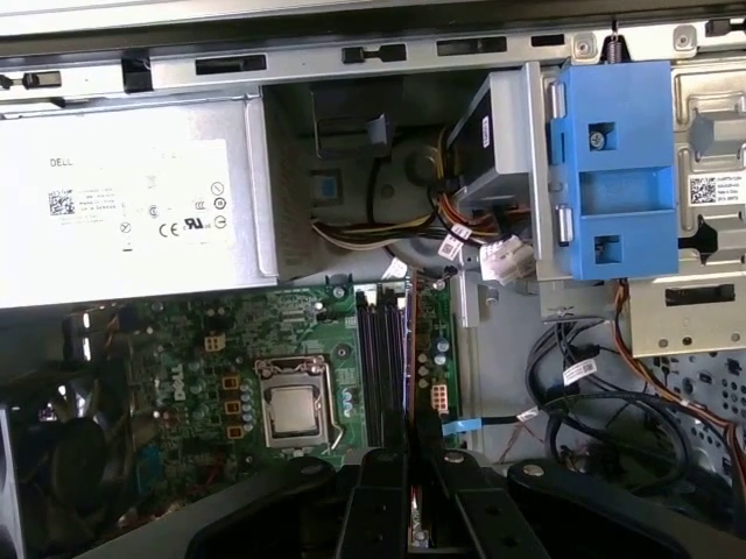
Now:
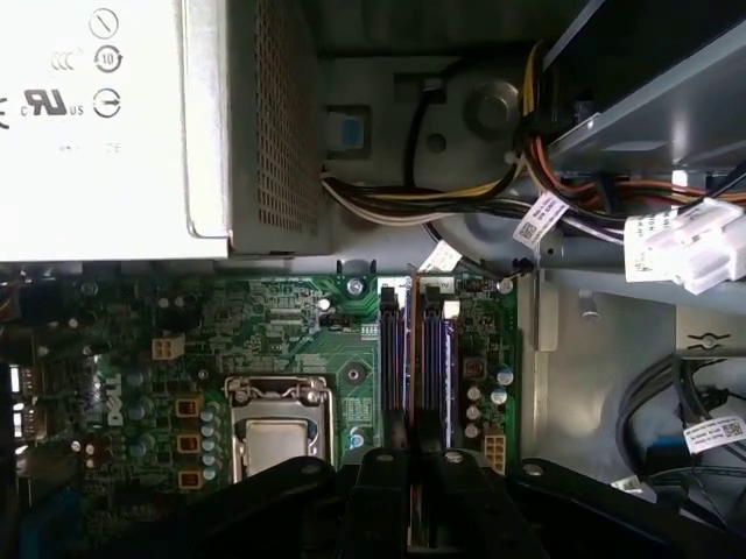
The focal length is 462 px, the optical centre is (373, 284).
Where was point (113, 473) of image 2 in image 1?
[181, 433]
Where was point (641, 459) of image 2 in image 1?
[543, 396]
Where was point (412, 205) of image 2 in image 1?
[373, 235]
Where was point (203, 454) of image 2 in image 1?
[243, 414]
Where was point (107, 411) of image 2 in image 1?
[174, 390]
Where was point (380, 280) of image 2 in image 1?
[355, 286]
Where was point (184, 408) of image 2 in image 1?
[228, 383]
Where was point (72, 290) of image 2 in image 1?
[145, 308]
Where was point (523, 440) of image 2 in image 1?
[462, 389]
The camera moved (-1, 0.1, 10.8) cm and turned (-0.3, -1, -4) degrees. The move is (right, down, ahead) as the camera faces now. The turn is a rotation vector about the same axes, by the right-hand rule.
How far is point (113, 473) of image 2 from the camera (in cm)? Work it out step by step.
Match in image 1: (181, 433)
Lens distortion: small
Corrected for the turn = (181, 433) rotated by (0.3, 1, 4) degrees = (181, 416)
Disparity in x = 181 − 113 = 68 px
Pixels from centre = 181 − 373 = -192 px
Depth = (focal length × move right − pixels from centre × move ahead) ÷ disparity = (462 × (-1) − (-192) × 10.8) ÷ 68 = (-462 − (-2073.6)) ÷ 68 = 1611.6 ÷ 68 = 23.7 cm
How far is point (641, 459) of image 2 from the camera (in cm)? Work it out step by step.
Match in image 1: (543, 396)
Lens distortion: small
Corrected for the turn = (543, 396) rotated by (0.3, 1, 4) degrees = (544, 406)
Disparity in x = 544 − 641 = -97 px
Pixels from centre = 544 − 373 = 171 px
Depth = (focal length × move right − pixels from centre × move ahead) ÷ disparity = (462 × (-1) − 171 × 10.8) ÷ (-97) = (-462 − 1846.8) ÷ (-97) = -2308.8 ÷ (-97) = 23.8 cm
